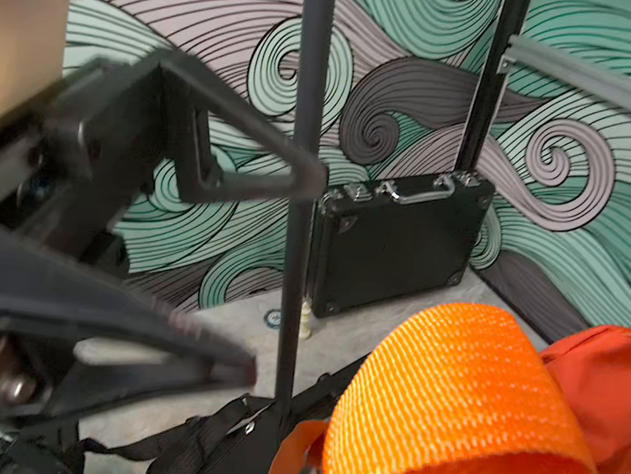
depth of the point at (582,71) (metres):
0.66
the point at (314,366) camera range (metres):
0.66
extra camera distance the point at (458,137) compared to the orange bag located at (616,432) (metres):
0.63
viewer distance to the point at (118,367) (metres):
0.14
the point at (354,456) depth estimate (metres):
0.08
